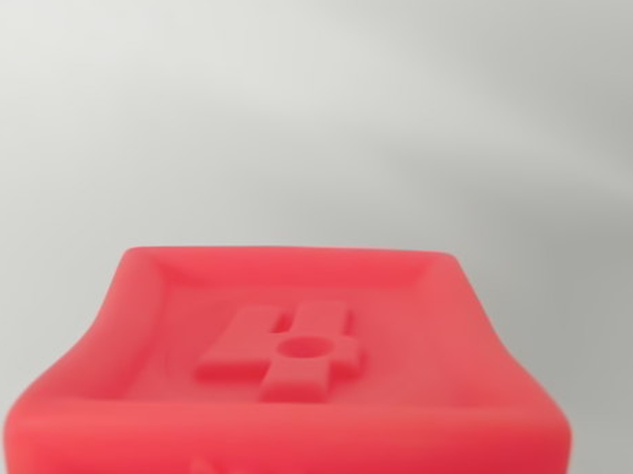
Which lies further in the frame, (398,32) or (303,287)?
(398,32)

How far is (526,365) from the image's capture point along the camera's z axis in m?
0.29

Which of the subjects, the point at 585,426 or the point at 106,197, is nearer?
the point at 106,197

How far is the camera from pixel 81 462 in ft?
0.23

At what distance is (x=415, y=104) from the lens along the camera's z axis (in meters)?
0.26

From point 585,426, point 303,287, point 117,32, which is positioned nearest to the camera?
point 303,287

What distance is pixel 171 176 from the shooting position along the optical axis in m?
0.26

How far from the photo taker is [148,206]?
0.27m

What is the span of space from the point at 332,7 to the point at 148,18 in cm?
6.5

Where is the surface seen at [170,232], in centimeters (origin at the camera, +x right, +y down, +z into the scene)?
(-5.7, -0.2, 26.8)

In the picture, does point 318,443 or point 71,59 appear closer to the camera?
point 318,443

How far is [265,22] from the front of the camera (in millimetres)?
250

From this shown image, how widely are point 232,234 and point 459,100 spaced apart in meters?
0.10

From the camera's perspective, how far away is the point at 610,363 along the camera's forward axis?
0.29 meters

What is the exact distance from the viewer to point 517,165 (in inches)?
10.46

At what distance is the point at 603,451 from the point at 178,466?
273 millimetres

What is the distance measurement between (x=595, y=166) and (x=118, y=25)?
0.602ft

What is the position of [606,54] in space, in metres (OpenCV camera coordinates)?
(0.105, -0.066, 0.256)

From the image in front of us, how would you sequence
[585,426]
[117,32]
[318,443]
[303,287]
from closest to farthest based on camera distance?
[318,443] < [303,287] < [117,32] < [585,426]

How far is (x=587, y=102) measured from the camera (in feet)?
0.85

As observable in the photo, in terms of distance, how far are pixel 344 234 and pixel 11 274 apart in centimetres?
13.2

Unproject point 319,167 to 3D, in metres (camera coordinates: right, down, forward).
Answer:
(0.001, -0.026, 0.264)

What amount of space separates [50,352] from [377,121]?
0.525 feet
